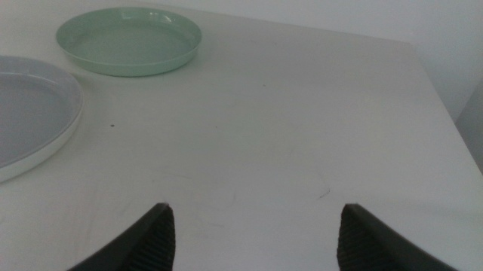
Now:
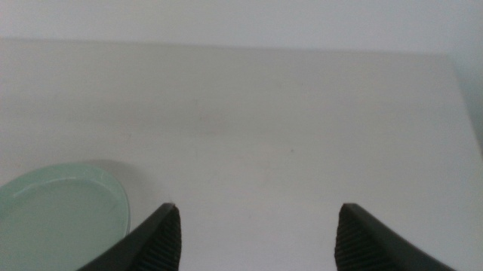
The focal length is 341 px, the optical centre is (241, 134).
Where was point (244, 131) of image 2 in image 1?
[213, 62]
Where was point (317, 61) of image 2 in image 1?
[290, 27]
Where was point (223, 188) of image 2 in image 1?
[185, 99]
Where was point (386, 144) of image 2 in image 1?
[353, 87]
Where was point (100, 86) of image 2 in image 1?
[64, 11]
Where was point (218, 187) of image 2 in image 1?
[180, 97]
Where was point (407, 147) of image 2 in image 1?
[373, 91]
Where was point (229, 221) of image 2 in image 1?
[188, 123]
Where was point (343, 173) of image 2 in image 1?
[311, 102]
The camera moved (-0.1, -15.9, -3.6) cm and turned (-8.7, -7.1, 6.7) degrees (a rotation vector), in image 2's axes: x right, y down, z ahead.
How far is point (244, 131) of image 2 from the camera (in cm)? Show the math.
Match in image 1: (213, 62)
Lens distortion: small
Corrected for the turn = (213, 62) rotated by (8.7, 7.1, -6.7) degrees = (243, 8)
Shift in y = 8 - 131 = -123 px
Pixels from centre = 8 - 134 = -126 px
Depth = (focal length · move down - pixels from centre · move ahead) / shift = (341 · (-15.9) - (-126) · (-3.6)) / (-123) = (-5421.9 - 453.6) / (-123) = -5875.5 / (-123) = 47.8 cm
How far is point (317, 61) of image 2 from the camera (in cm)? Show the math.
Match in image 1: (290, 27)
Lens distortion: small
Corrected for the turn = (290, 27) rotated by (8.7, 7.1, -6.7) degrees = (321, -45)
Shift in y = -45 - 61 = -106 px
Pixels from centre = -45 - 134 = -179 px
Depth = (focal length · move down - pixels from centre · move ahead) / shift = (341 · (-15.9) - (-179) · (-3.6)) / (-106) = (-5421.9 - 644.4) / (-106) = -6066.3 / (-106) = 57.2 cm
